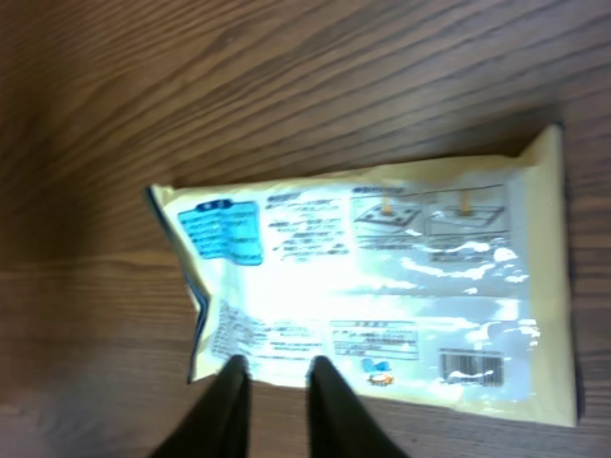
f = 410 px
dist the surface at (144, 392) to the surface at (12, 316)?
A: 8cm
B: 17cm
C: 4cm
B
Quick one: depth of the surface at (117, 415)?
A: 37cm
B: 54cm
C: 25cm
A
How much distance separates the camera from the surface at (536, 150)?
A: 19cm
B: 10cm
A
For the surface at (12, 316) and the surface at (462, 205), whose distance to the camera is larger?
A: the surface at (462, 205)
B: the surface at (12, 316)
B
